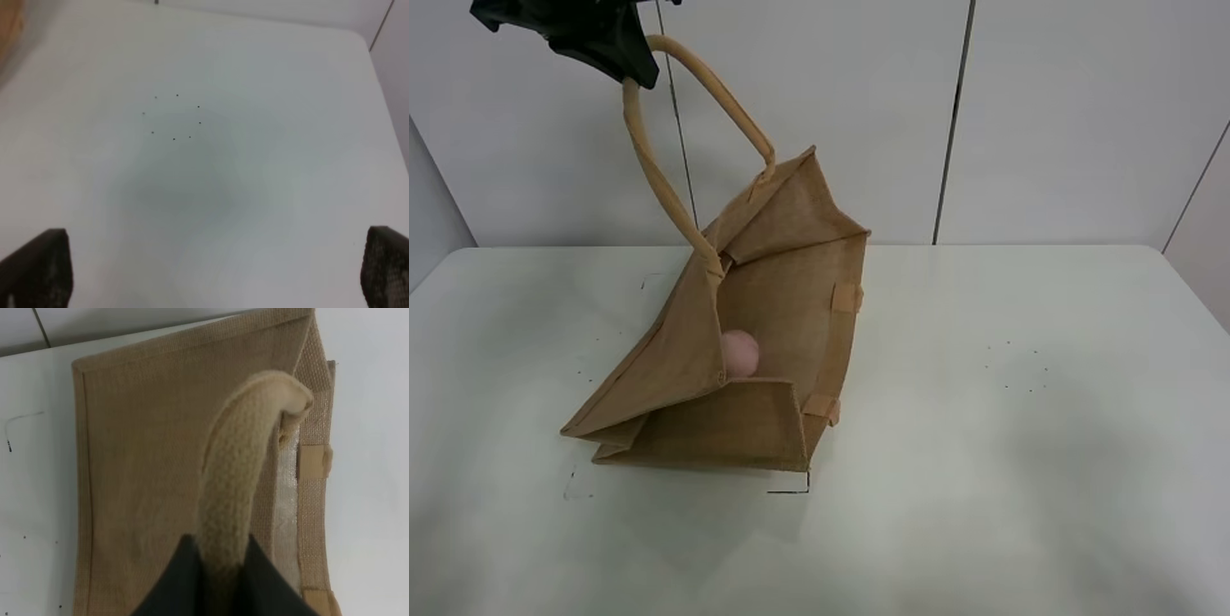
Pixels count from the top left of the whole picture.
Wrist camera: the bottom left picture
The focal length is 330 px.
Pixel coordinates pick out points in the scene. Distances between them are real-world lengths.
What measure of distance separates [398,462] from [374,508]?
0.176 feet

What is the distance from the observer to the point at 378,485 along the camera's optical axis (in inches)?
13.27

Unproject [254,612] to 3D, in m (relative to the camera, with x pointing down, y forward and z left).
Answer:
(0.034, 0.078, -0.011)

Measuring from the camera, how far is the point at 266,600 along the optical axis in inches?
3.12

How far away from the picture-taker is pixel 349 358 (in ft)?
1.149

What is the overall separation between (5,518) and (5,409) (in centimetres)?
11.1

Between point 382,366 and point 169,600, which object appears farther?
point 382,366

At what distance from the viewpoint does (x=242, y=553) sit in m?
0.091

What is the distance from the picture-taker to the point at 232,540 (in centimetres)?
8.8

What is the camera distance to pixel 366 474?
0.337 meters

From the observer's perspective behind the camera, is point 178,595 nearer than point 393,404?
Yes

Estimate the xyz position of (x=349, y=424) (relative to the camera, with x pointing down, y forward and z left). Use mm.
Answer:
(-38, 340, -147)

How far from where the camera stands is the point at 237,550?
3.50 inches

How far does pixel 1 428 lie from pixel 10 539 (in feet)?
0.370

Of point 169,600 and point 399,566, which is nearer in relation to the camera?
point 169,600

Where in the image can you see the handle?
(236,482)

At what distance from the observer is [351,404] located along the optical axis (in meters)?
0.344

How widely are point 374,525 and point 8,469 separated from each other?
1.206ft
